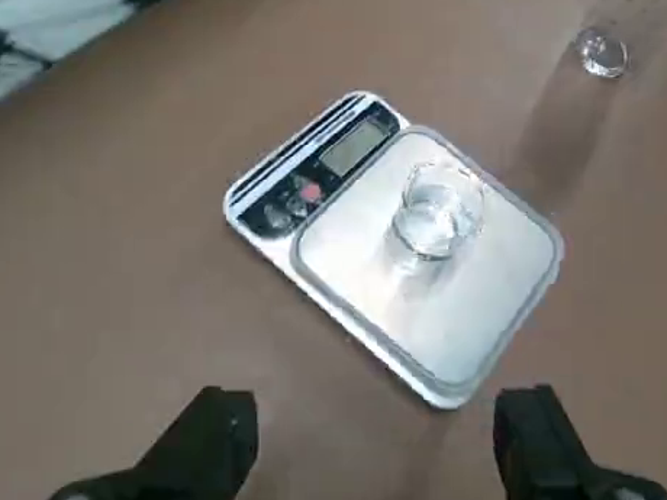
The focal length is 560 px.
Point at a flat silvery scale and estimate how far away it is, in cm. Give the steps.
Location: (487, 300)
Edges: (291, 138), (512, 334)
Size in pixels = √((512 − 291)² + (334 − 138)²) = 295 px
Real size ≈ 20.1 cm
Distance from the camera = focal length × real size ÷ size in pixels = 560 × 20.1 ÷ 295 = 38.2 cm
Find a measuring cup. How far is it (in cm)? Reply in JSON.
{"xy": [438, 209], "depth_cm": 38.5}
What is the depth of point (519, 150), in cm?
46.7
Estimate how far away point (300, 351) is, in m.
0.352
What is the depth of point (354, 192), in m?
0.379
